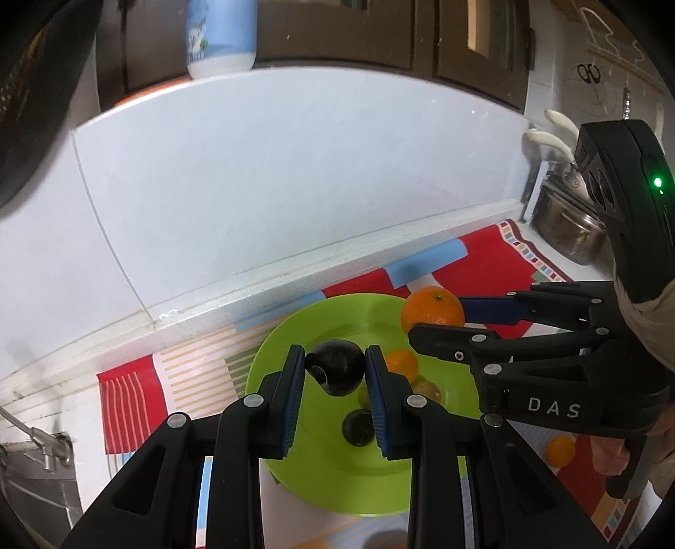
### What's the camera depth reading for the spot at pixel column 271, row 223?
23.2 cm

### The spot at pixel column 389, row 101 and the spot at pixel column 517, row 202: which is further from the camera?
The spot at pixel column 517, row 202

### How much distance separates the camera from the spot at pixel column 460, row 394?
20.2 cm

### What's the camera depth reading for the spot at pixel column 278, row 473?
15.0 cm

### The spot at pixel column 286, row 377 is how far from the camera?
9.2 cm

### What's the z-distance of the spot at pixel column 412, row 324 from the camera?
14.6 cm

